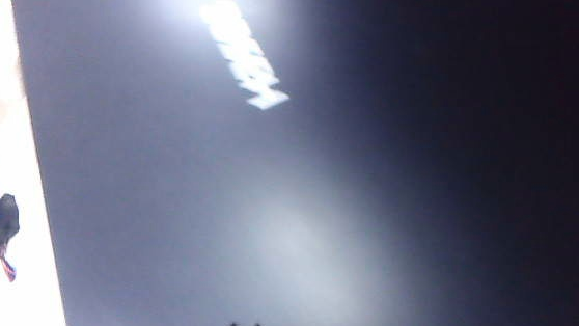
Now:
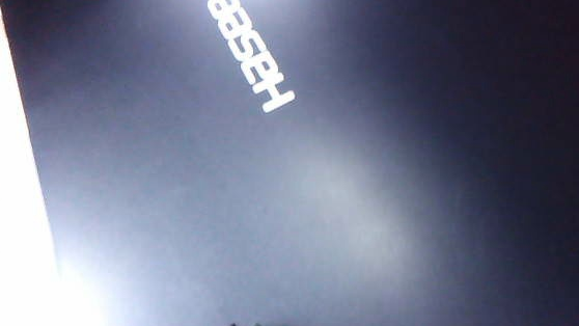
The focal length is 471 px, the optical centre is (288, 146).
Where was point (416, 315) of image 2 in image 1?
[414, 311]
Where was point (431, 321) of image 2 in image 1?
[428, 317]
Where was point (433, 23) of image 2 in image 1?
[433, 46]
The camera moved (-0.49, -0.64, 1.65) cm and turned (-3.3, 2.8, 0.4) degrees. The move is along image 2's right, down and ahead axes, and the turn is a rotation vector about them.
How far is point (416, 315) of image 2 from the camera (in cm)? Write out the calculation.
In image 1: (414, 311)
Lens distortion: small
With the camera's turn undone = (414, 311) rotated by (3.3, -2.8, -0.4) degrees = (389, 279)
Shift in y = 279 - 315 = -36 px
Pixels from centre = 279 - 146 = 133 px
Depth = (focal length · move down - pixels from centre · move ahead) / shift = (471 · (-0.64) - 133 · 1.65) / (-36) = (-301.44 - 219.45) / (-36) = -520.89 / (-36) = 14.5 cm
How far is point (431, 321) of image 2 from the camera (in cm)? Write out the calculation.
In image 1: (428, 317)
Lens distortion: small
With the camera's turn undone = (428, 317) rotated by (3.3, -2.8, -0.4) degrees = (402, 284)
Shift in y = 284 - 321 = -37 px
Pixels from centre = 284 - 146 = 138 px
Depth = (focal length · move down - pixels from centre · move ahead) / shift = (471 · (-0.64) - 138 · 1.65) / (-37) = (-301.44 - 227.7) / (-37) = -529.14 / (-37) = 14.3 cm
